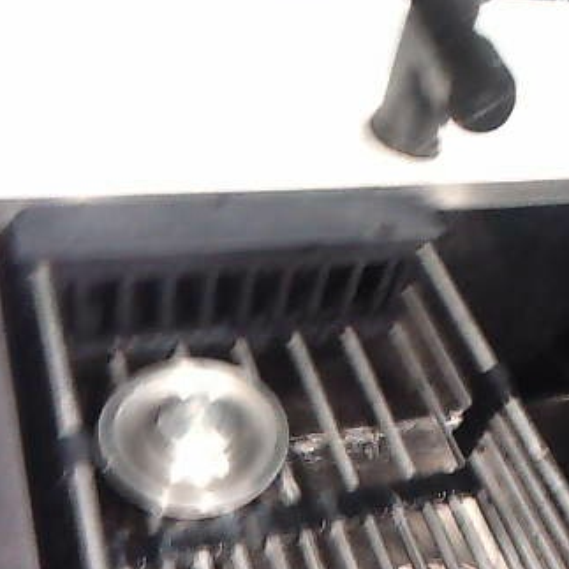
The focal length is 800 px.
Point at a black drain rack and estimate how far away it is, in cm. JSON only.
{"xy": [420, 472], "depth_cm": 41.5}
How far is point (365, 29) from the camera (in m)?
0.50
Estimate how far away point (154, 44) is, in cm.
45.8
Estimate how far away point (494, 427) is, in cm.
39.1
